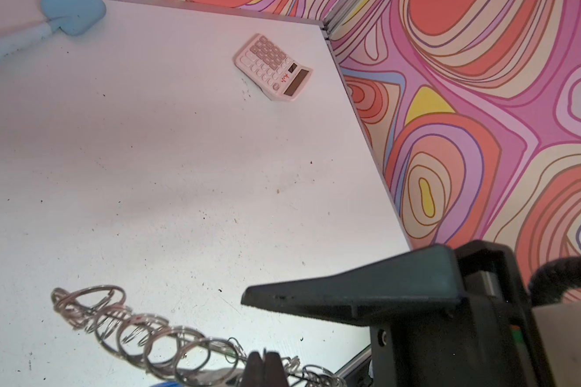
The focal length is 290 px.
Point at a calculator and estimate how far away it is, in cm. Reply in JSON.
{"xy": [281, 76], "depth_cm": 62.6}
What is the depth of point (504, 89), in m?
0.565
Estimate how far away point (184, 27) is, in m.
0.571
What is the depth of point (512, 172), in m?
0.581
